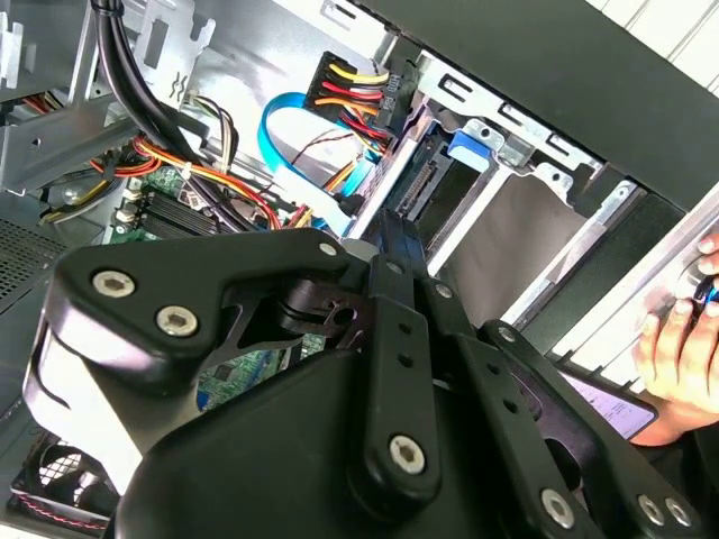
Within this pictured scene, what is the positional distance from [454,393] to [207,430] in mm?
52

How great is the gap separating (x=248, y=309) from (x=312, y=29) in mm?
258

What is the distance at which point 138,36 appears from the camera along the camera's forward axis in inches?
9.76

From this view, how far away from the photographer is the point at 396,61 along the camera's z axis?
0.501 feet

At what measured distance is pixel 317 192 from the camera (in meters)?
0.154

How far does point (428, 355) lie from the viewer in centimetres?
8.9

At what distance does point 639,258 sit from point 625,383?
33.1cm

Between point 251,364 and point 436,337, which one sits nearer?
point 436,337

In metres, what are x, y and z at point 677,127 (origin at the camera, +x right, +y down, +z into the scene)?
(0.113, -0.049, 0.155)

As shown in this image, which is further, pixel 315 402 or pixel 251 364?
pixel 251 364

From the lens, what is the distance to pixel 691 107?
0.151 metres

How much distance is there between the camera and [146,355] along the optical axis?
0.215 feet

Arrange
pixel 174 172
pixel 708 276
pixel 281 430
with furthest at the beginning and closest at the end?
pixel 708 276 → pixel 174 172 → pixel 281 430

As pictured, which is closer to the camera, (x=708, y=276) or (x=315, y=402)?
(x=315, y=402)

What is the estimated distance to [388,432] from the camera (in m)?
0.066

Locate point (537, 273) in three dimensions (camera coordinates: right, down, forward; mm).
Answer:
(94, 3, 233)

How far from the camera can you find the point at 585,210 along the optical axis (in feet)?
0.577

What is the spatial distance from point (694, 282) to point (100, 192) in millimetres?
495

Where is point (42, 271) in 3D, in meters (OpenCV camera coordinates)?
(-0.218, 0.003, 0.303)

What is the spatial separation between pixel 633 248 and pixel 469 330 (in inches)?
4.21

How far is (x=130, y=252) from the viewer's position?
0.080 metres

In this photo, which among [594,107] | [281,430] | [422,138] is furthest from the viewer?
[422,138]

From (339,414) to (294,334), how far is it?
0.126 feet
